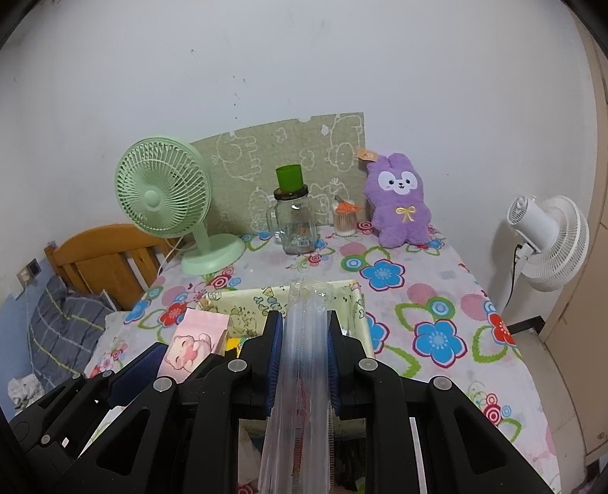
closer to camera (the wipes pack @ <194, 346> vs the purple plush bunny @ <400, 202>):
the wipes pack
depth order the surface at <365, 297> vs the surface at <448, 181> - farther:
the surface at <448, 181>
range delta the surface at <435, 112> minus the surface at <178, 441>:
42.8 centimeters
